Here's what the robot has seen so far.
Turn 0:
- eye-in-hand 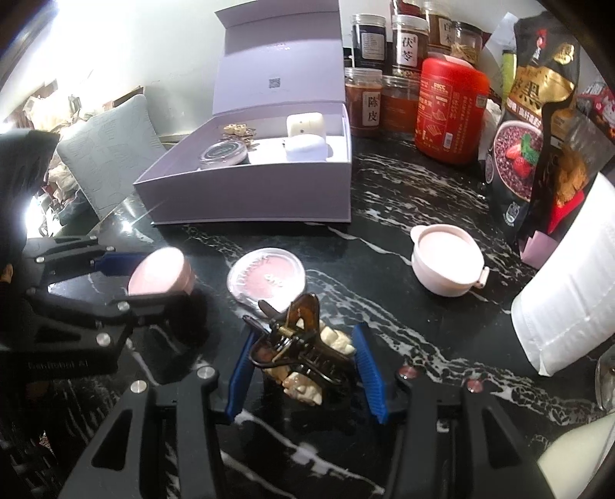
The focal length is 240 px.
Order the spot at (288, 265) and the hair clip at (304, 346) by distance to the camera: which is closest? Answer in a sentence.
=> Looking at the spot at (288, 265) and the hair clip at (304, 346), what sits nearer the lens is the hair clip at (304, 346).
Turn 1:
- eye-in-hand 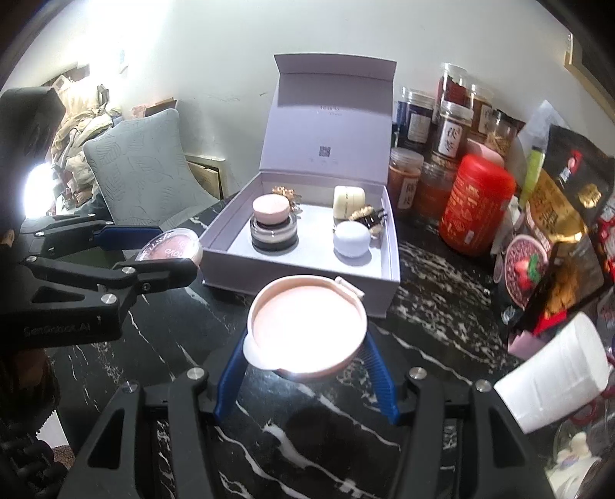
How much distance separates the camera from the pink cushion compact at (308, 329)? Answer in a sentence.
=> The depth of the pink cushion compact at (308, 329) is 11.0 cm.
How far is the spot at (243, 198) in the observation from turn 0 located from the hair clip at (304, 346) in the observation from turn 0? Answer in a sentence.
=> Taking depth into account, the spot at (243, 198) in the observation from turn 0 and the hair clip at (304, 346) in the observation from turn 0 are 15.1 cm apart.
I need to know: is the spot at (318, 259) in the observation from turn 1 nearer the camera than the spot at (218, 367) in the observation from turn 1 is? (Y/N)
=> N
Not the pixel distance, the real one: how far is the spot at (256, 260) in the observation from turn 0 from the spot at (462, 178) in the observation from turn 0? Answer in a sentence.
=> The distance separating the spot at (256, 260) in the observation from turn 0 and the spot at (462, 178) in the observation from turn 0 is roughly 28.4 cm.
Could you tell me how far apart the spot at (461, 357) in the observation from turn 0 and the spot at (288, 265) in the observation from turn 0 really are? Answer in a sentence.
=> The distance separating the spot at (461, 357) in the observation from turn 0 and the spot at (288, 265) in the observation from turn 0 is roughly 13.6 cm.
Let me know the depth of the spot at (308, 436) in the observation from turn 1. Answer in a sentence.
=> The depth of the spot at (308, 436) in the observation from turn 1 is 16.1 cm.
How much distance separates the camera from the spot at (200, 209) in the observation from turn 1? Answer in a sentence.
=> The camera depth at the spot at (200, 209) in the observation from turn 1 is 88.5 cm.
